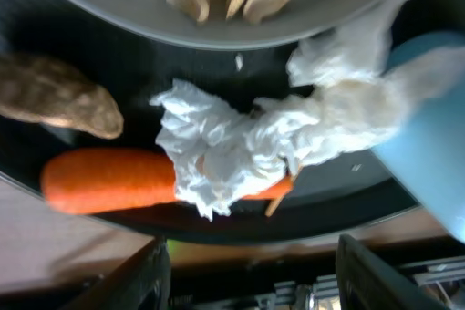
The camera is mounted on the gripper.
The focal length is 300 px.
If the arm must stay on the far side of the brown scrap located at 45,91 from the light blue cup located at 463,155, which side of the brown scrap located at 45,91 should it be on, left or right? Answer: left
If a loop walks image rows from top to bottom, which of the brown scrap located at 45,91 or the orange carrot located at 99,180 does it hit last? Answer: the orange carrot
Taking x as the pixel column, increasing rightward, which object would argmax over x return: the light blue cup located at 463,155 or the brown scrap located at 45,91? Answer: the light blue cup
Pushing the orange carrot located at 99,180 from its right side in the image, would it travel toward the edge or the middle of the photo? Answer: the edge
